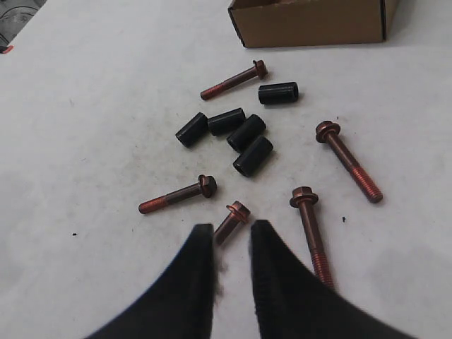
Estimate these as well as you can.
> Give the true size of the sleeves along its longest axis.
1.4 in.
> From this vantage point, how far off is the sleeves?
11.5 in.
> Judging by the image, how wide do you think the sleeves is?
0.6 in.
